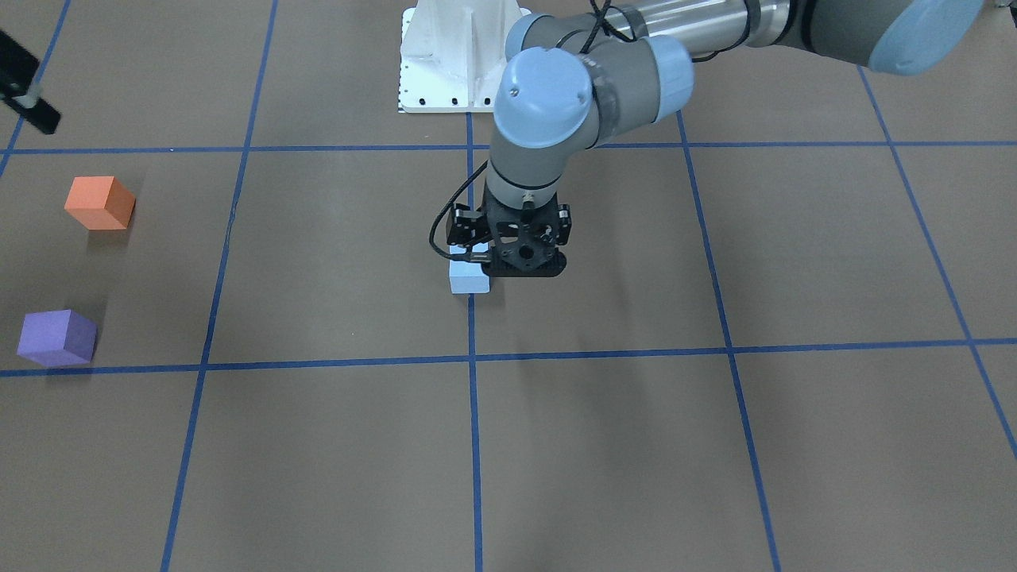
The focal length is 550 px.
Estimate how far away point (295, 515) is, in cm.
73.0
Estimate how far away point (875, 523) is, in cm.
76.0
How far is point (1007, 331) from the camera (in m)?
0.89
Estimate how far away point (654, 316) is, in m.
0.88
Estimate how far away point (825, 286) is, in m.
0.92
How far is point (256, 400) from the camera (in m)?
0.80
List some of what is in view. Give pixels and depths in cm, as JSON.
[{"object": "orange foam block", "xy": [98, 202], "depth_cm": 84.2}, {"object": "purple foam block", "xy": [54, 338], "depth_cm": 75.4}]
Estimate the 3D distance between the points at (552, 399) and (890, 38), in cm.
60.5
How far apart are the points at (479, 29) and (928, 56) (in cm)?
64.0
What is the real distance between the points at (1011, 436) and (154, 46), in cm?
161.2
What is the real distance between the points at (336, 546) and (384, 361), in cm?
25.6
